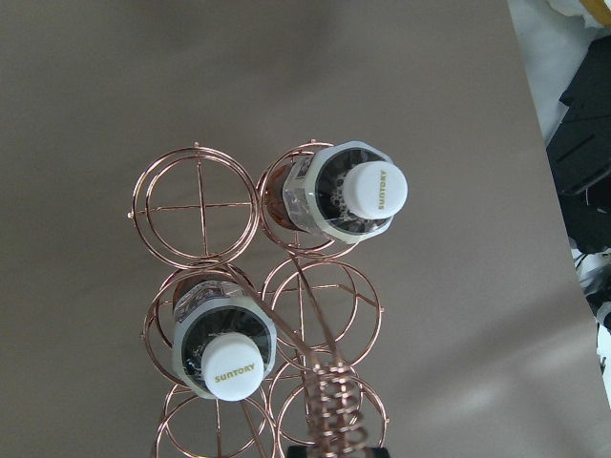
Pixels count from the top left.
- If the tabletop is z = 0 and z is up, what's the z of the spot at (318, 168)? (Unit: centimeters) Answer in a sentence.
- It's 22.1 cm up.
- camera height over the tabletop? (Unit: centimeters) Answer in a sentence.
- It's 48.4 cm up.
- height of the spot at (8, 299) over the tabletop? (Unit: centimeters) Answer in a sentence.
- Its height is 0.0 cm.
